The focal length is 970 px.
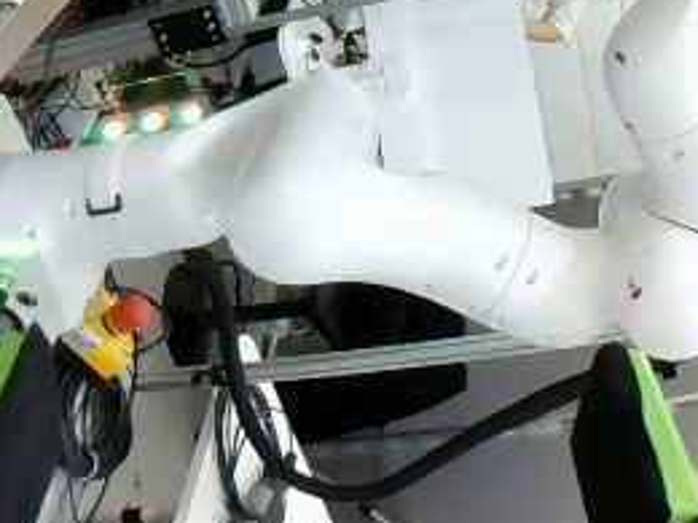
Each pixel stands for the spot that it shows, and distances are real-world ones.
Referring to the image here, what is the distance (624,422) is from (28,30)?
769 mm

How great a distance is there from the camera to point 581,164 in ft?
12.37

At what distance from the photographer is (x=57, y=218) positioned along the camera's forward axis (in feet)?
2.77

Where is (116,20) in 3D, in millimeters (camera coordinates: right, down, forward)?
(-496, -513, 1997)

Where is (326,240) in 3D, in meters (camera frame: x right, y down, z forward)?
(-0.018, -0.017, 0.783)

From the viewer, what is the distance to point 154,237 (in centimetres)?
85.9

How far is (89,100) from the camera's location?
89.09 inches

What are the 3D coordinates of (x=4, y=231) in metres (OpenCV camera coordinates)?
(-0.313, -0.022, 0.850)

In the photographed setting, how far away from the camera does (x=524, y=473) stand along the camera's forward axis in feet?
9.76

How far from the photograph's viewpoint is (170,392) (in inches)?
50.14

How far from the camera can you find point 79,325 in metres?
0.99

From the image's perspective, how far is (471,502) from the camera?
2.95 meters

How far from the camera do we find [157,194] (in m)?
0.84
